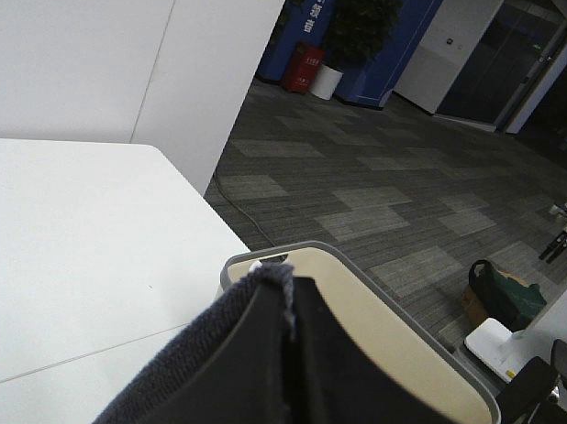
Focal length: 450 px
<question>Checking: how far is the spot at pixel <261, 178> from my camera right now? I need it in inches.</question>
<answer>124.1 inches.</answer>
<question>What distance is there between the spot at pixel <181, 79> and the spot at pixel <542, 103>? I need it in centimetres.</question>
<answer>861.3 centimetres.</answer>
